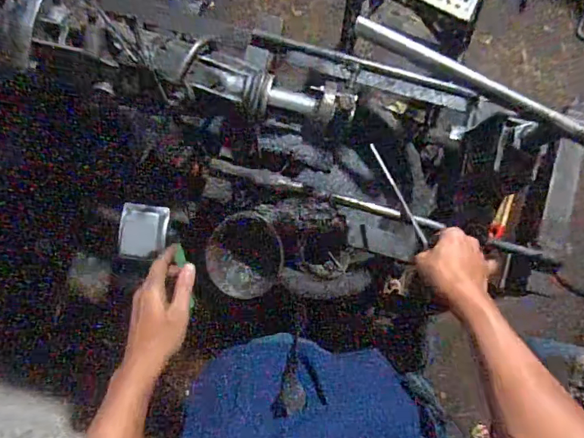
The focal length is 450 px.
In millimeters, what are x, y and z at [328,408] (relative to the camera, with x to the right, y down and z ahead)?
(35, 184, 442)

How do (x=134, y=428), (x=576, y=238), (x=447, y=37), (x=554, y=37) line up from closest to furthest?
(x=134, y=428), (x=576, y=238), (x=447, y=37), (x=554, y=37)

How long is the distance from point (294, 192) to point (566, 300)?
41.6 centimetres

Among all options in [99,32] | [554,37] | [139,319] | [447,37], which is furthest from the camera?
[554,37]

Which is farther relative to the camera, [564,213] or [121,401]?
[564,213]

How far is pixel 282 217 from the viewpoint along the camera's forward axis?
0.669 metres

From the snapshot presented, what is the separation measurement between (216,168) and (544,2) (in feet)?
3.797

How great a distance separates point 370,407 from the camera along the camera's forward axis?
443 millimetres

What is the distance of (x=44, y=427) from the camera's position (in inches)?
39.63

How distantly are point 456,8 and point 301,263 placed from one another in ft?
1.921

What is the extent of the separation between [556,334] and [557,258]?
0.110 m

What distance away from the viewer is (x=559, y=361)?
0.653 m

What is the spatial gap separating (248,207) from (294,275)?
0.403ft

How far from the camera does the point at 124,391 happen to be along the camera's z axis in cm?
45.2

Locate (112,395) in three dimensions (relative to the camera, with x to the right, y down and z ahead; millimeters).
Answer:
(-178, 176, 453)

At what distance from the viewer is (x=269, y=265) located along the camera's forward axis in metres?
0.685

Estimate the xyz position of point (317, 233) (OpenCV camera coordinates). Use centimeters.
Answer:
(3.9, 2.2, 68.0)

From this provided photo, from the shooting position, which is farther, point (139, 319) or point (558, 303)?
point (558, 303)

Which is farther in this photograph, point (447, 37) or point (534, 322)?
point (447, 37)

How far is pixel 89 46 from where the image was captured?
0.584m

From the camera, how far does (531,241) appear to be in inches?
26.52

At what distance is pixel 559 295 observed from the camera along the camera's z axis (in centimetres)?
65.3

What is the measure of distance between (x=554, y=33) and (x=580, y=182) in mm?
896
